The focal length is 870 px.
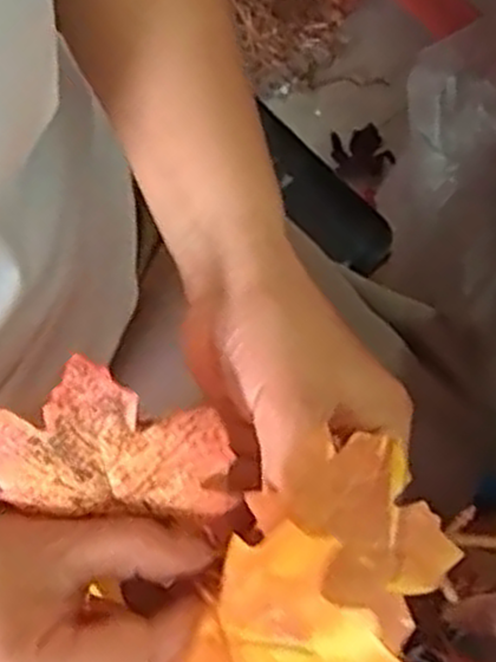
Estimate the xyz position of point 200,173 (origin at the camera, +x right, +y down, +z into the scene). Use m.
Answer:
(-0.019, -0.062, 0.338)

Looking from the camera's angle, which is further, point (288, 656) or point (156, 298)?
point (156, 298)

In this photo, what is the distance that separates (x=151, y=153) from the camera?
0.351 metres

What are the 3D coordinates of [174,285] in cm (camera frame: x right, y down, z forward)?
(-4.4, -2.7, 51.4)

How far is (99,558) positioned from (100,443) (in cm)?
4.1

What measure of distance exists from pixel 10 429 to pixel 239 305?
94 millimetres

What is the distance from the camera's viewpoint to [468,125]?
2.672 ft

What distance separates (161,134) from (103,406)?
11.6 cm

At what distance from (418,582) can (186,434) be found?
9.1cm

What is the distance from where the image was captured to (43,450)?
30.7 centimetres

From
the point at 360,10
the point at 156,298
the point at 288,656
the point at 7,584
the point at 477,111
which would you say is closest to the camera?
the point at 288,656

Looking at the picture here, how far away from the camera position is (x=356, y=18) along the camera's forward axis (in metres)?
1.163

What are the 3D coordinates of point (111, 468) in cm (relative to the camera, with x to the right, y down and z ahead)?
(-4.9, 4.9, 31.3)

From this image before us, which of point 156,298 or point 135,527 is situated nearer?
point 135,527

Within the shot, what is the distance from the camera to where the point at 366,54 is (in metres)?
1.179

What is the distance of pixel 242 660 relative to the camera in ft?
0.894

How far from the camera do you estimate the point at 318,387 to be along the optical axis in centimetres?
31.1

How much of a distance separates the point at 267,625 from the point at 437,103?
629 mm

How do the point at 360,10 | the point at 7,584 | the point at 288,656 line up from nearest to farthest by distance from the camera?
the point at 288,656
the point at 7,584
the point at 360,10

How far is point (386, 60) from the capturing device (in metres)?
1.163

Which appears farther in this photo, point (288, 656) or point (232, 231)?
point (232, 231)

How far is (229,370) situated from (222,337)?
0.013 metres

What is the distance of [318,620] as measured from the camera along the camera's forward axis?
0.855 feet
